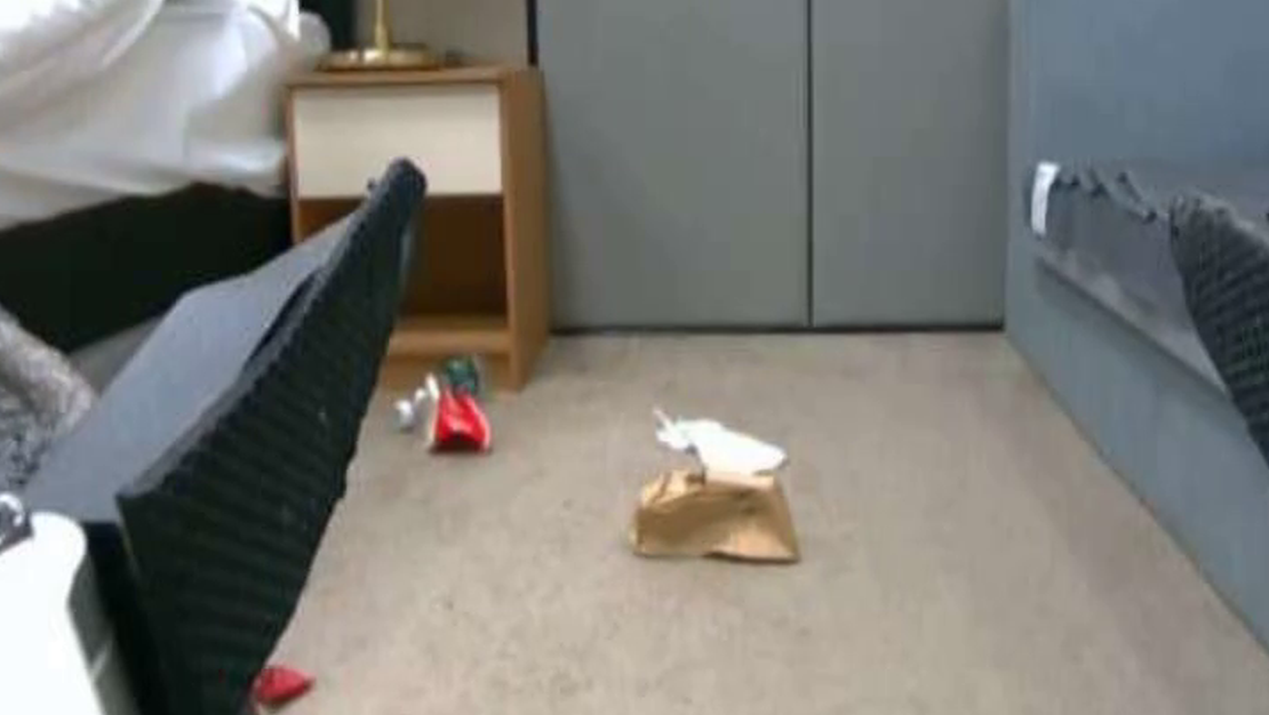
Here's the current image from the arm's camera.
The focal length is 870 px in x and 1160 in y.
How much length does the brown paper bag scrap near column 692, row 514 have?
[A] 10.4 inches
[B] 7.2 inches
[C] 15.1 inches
[B] 7.2 inches
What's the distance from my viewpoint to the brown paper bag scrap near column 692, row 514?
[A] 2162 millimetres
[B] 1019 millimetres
[B] 1019 millimetres
